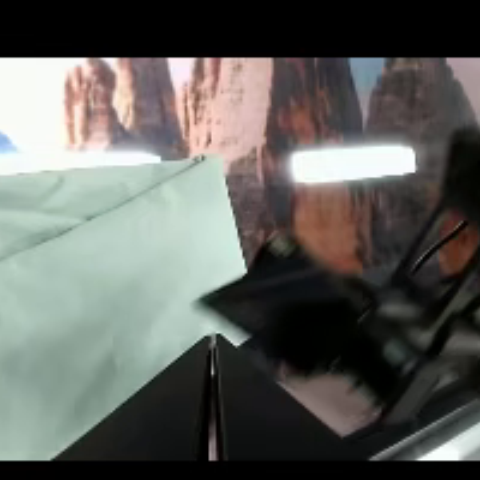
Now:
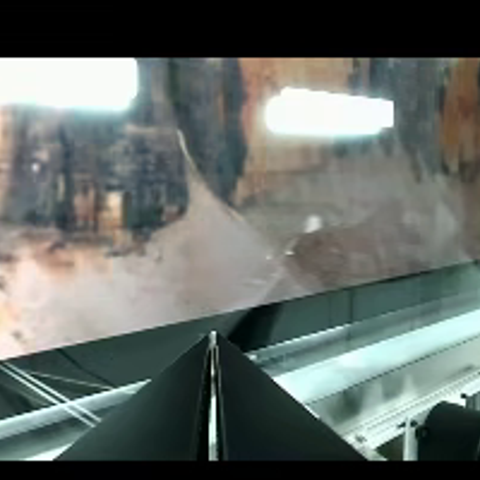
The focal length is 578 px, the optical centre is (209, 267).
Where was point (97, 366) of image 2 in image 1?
out of view
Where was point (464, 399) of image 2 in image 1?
out of view
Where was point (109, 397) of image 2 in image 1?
out of view
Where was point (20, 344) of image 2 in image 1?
out of view
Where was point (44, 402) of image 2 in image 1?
out of view
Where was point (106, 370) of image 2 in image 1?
out of view
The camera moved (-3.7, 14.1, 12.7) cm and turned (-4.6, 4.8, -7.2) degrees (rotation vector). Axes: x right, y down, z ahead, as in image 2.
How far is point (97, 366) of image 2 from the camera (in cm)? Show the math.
Same point in image 1: out of view, so can't triangulate
Depth by eye ≈ 45.8 cm
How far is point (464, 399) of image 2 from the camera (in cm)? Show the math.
Same point in image 1: out of view, so can't triangulate
Depth by eye ≈ 78.2 cm
